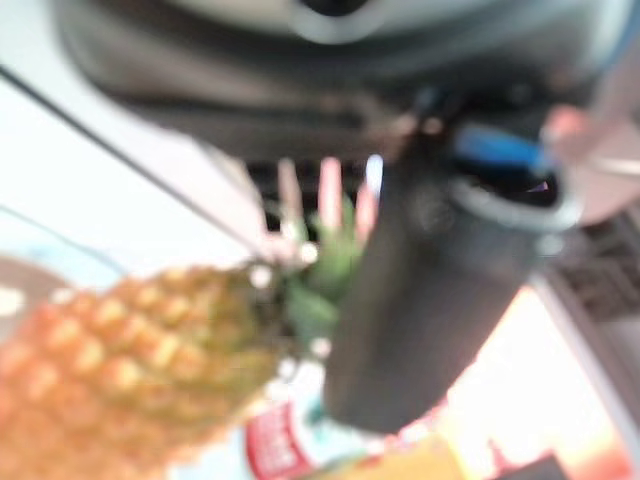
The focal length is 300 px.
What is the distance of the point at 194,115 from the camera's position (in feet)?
0.182

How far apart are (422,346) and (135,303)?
0.103 metres

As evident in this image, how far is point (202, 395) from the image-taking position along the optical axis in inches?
4.45

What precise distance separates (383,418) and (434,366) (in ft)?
0.099

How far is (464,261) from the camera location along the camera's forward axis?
0.049 m

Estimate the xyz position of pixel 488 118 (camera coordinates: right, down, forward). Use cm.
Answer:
(2.7, -2.3, 5.3)

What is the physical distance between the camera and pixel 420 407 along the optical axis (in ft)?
0.259

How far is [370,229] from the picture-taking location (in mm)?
65

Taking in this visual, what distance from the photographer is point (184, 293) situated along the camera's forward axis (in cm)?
11.5

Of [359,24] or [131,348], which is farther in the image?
[131,348]

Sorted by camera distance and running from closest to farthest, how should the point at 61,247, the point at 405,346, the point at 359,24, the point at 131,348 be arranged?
the point at 359,24 → the point at 405,346 → the point at 131,348 → the point at 61,247

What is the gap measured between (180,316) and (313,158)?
0.254 ft

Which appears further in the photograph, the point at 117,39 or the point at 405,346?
the point at 405,346

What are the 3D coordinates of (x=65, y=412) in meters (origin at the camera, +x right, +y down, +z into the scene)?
(-0.091, 0.054, 0.101)

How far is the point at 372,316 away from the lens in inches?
2.48

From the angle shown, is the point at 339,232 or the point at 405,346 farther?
the point at 339,232

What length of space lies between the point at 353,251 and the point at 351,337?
67 millimetres

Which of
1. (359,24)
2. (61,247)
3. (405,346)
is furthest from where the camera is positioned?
(61,247)

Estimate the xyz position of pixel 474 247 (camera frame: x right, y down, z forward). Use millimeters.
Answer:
(22, -1, 48)

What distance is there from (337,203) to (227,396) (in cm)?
9.2

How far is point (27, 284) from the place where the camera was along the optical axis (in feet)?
0.460

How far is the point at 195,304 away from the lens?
0.374 feet
